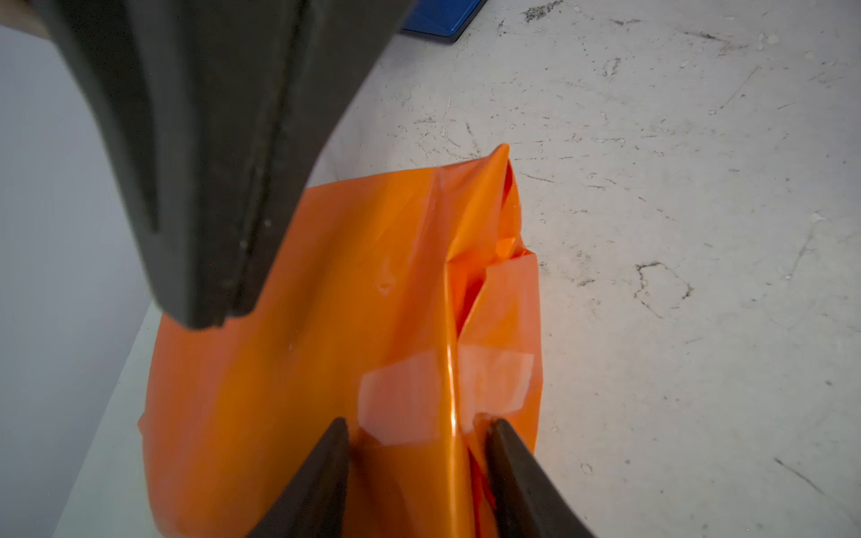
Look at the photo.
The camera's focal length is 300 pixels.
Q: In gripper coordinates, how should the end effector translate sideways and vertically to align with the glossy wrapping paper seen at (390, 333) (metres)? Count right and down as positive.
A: (-0.011, -0.025)
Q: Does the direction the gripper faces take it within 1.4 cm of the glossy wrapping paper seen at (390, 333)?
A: no
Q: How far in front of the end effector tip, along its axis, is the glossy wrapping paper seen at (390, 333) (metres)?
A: 0.018
